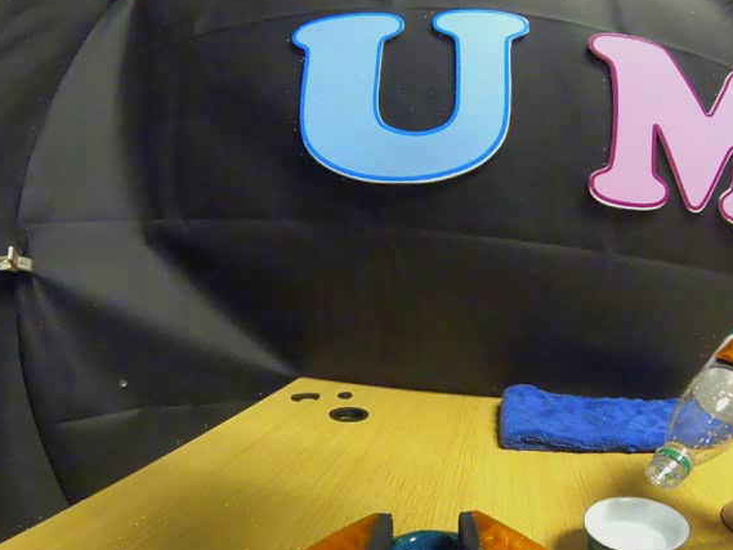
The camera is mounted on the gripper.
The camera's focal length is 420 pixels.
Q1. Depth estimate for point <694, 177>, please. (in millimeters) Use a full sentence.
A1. Along the camera's viewing axis, point <694, 177> is 413 millimeters out.

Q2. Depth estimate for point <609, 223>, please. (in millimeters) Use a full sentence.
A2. Along the camera's viewing axis, point <609, 223> is 468 millimeters out.

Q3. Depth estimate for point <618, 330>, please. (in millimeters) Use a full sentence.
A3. Along the camera's viewing axis, point <618, 330> is 492 millimeters out.

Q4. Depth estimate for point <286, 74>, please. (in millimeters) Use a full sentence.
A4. Along the camera's viewing axis, point <286, 74> is 523 millimeters out.

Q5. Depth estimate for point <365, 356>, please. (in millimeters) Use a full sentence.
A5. Along the camera's viewing axis, point <365, 356> is 642 millimeters out.

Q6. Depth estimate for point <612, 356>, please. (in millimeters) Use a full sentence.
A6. Along the camera's viewing axis, point <612, 356> is 504 millimeters out.

